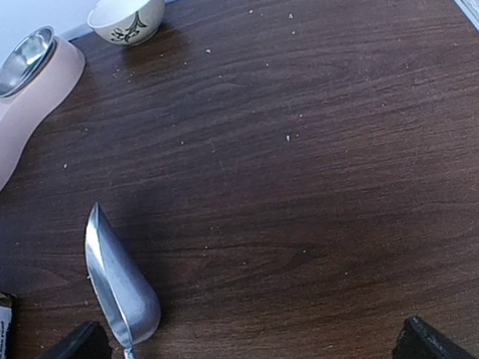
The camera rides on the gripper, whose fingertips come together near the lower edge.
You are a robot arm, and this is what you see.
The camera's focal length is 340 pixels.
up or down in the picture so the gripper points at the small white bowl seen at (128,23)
up
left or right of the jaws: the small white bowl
left
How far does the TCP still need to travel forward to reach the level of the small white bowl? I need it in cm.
37.6 centimetres
